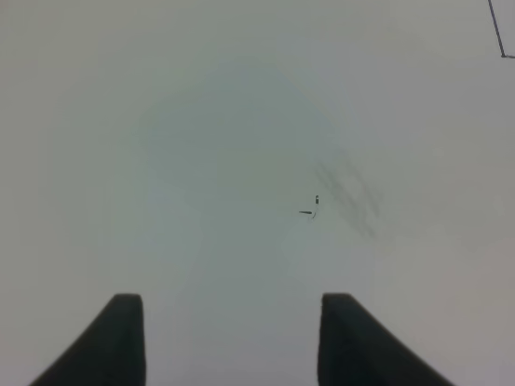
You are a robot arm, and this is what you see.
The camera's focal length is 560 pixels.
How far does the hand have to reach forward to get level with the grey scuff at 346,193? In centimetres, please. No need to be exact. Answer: 27
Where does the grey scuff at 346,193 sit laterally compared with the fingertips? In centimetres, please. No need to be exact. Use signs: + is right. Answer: 9
